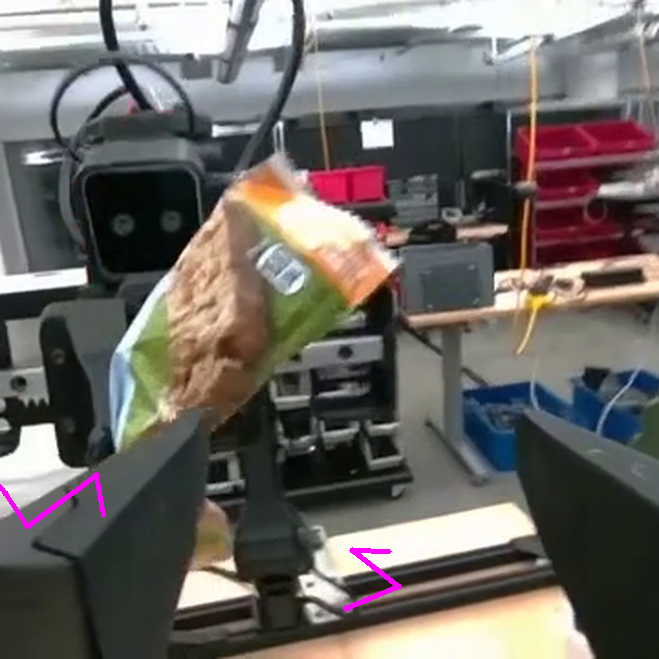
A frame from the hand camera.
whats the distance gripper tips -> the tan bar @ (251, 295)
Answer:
Roughly 4.0 centimeters
